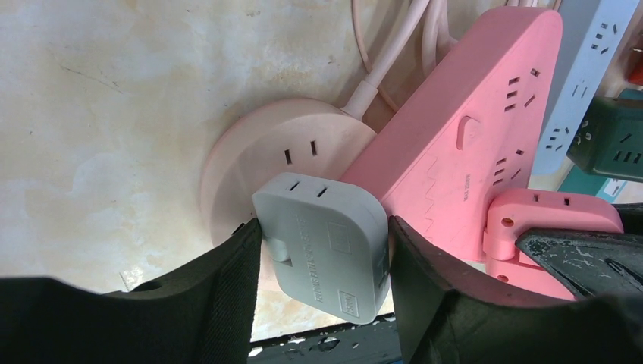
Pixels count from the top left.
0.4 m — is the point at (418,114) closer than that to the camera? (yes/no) yes
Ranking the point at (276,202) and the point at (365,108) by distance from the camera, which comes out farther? the point at (365,108)
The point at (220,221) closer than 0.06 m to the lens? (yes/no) no
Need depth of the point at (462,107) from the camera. 0.137 m
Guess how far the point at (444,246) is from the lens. 0.177 m
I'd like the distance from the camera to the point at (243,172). 0.136 m
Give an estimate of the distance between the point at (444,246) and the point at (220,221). 0.117 m
